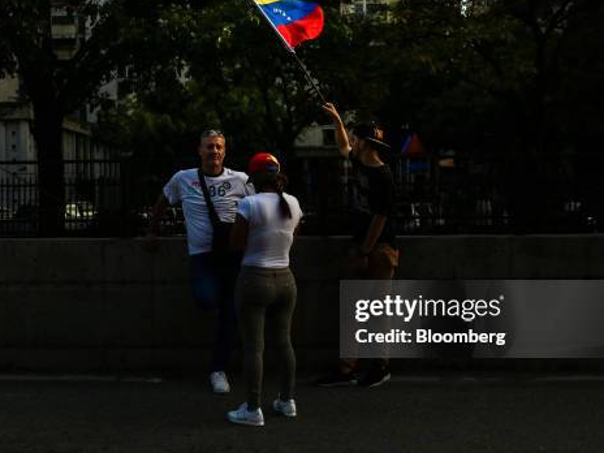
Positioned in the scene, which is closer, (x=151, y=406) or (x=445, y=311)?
(x=151, y=406)

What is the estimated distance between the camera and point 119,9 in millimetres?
15777

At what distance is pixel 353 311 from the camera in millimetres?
8305

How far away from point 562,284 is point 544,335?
46cm

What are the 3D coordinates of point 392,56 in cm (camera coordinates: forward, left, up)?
(1963, -176, 331)

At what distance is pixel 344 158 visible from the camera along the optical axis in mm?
8253

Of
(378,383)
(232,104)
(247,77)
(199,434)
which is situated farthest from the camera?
(232,104)

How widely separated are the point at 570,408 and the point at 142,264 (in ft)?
12.2

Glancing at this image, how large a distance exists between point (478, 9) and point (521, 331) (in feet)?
46.3

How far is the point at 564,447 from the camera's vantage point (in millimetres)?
5685

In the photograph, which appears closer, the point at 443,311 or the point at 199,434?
the point at 199,434

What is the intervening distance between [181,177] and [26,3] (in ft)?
24.8

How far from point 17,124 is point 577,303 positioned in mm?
40938

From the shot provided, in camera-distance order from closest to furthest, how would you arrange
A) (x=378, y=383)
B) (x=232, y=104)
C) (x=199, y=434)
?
(x=199, y=434)
(x=378, y=383)
(x=232, y=104)

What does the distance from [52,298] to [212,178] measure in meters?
2.09

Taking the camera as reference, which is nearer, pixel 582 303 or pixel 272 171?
pixel 272 171

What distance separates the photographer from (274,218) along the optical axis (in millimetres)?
6115

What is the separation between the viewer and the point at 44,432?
6.04 meters

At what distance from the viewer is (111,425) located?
6259mm

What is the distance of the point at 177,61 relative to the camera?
16.3 metres

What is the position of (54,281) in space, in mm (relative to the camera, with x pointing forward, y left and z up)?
(8533, 2124, -474)

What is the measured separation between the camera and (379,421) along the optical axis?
6.42 meters

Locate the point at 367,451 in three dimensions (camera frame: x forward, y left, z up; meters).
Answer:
(5.59, -0.37, -1.25)
